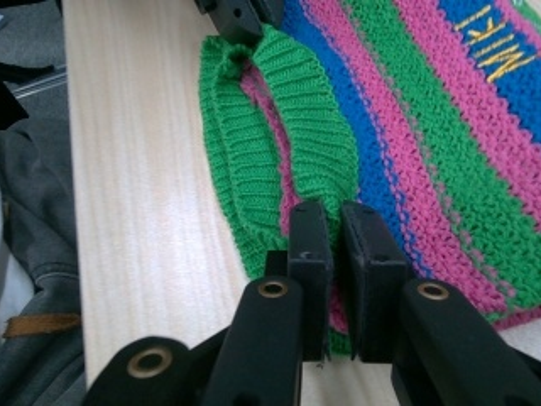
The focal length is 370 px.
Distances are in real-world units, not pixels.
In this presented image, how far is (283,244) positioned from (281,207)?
1.4cm

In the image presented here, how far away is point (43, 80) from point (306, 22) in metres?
1.267

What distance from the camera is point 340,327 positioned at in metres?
0.090

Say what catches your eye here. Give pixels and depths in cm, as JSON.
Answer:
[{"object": "hem", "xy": [318, 126], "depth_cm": 11.3}]

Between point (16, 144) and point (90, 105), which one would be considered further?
point (16, 144)

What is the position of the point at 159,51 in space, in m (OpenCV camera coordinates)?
(-0.055, -0.076, 0.187)

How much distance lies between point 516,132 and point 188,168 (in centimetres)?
11.5

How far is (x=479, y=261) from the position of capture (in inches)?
3.30

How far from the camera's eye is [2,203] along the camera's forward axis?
10.11 inches

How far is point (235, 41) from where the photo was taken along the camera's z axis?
134mm

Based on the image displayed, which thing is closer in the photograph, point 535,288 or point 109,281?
point 535,288

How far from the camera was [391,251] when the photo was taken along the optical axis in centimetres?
7.4

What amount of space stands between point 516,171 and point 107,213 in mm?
141

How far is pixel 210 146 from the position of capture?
134mm

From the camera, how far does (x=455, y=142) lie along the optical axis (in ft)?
0.311

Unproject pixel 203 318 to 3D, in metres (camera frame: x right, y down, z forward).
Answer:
(-0.022, 0.039, 0.124)

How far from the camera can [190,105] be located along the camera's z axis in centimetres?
16.7

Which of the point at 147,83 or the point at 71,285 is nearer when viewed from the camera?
the point at 147,83
